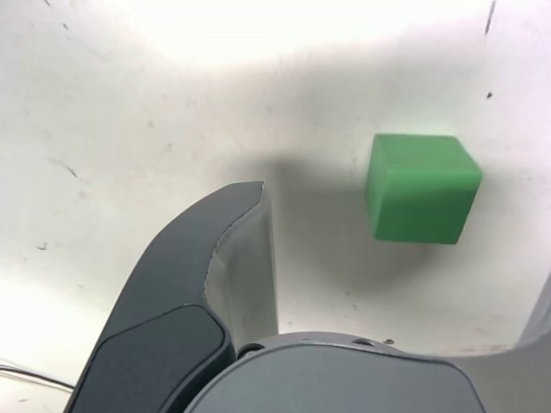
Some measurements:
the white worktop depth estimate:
195 millimeters
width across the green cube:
51 millimeters
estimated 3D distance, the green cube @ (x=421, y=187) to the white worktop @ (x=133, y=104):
148 millimeters
